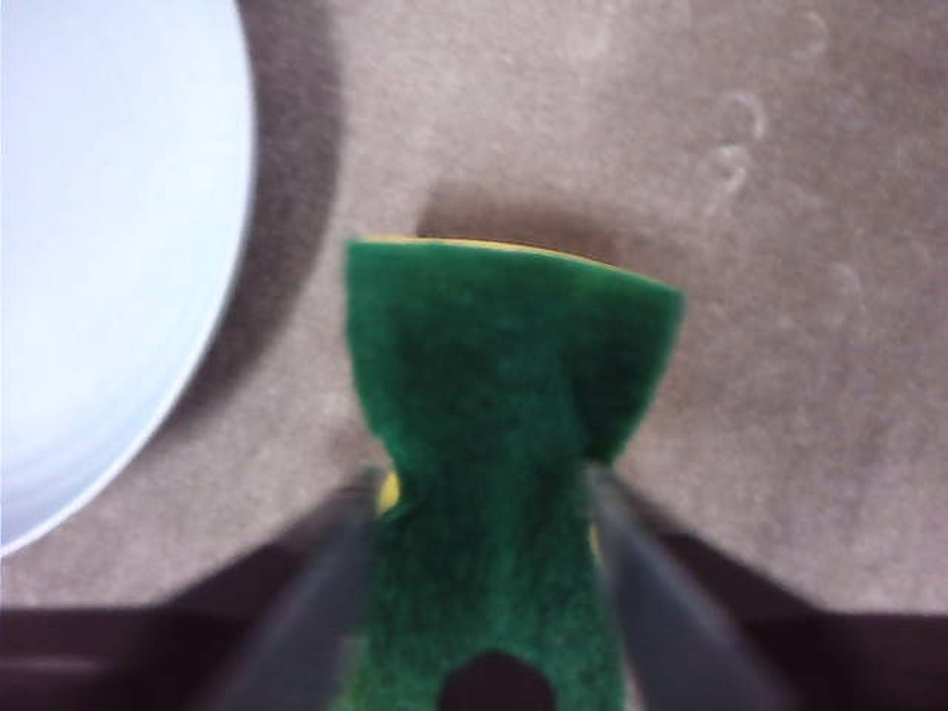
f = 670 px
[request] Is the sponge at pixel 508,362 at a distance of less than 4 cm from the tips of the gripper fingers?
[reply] Yep
